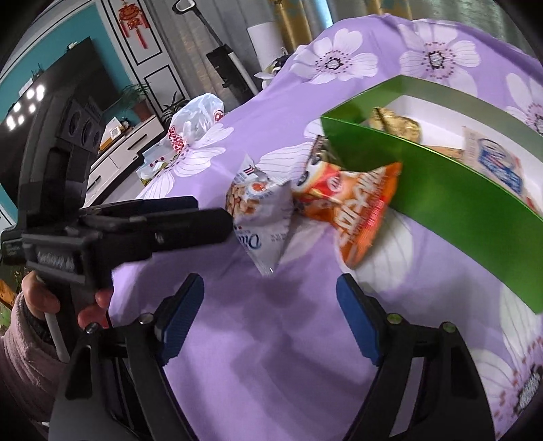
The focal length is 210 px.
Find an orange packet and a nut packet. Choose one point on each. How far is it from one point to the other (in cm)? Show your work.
Orange packet: pixel (356, 217), depth ≈ 13.1 cm
Nut packet: pixel (261, 210), depth ≈ 15.0 cm
Offset in the image plane ≈ 6.4 cm
Depth offset = 15.0 − 13.1 = 1.9 cm
Straight-line distance = √(offset in the image plane² + depth offset²) = √(6.4² + 1.9²) = 6.7 cm
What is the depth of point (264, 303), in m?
0.143
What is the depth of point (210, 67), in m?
1.384
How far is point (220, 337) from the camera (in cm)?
13.1
